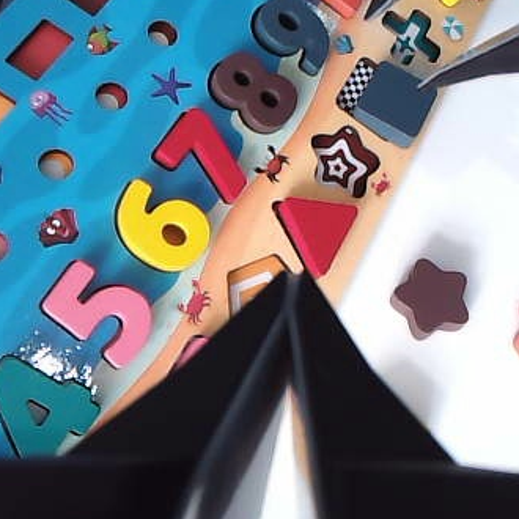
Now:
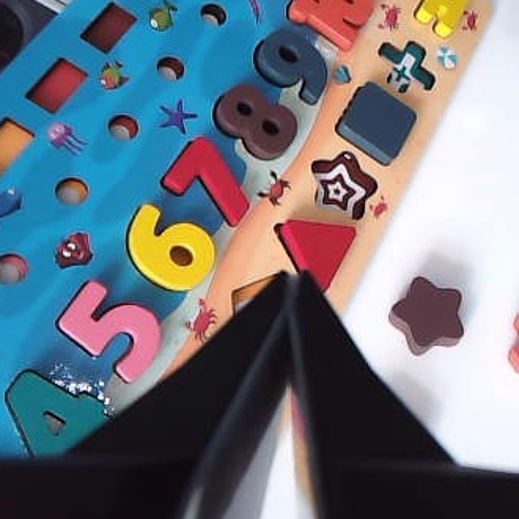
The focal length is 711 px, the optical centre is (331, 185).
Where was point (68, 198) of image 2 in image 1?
[52, 172]
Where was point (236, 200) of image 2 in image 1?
[232, 176]
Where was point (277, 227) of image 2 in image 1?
[275, 204]
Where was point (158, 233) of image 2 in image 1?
[149, 210]
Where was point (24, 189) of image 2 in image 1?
[4, 161]
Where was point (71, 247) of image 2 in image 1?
[56, 224]
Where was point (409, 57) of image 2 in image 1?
[414, 27]
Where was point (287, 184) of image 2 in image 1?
[285, 160]
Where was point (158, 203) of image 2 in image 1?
[148, 178]
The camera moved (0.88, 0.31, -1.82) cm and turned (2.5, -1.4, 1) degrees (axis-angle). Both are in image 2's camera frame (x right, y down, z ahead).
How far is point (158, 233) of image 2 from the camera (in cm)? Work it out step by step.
Match in image 1: (149, 210)
Lens distortion: small
Without the rotation = (149, 210) rotated by (-2.5, 1.4, -1) degrees = (168, 244)
Shift in y = 244 - 233 = 11 px
Pixels from centre = 244 - 185 = 59 px
Depth = (focal length × move down - pixels from centre × move ahead) / shift = (711 × 0.31 - 59 × (-1.82)) / 11 = (220.41 - (-107.38)) / 11 = 327.79 / 11 = 29.8 cm
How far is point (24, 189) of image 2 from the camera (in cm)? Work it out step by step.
Match in image 1: (4, 161)
Lens distortion: small
Without the rotation = (4, 161) rotated by (-2.5, 1.4, -1) degrees = (25, 198)
Shift in y = 198 - 189 = 9 px, too small to triangulate
Depth by eye ≈ 28.5 cm
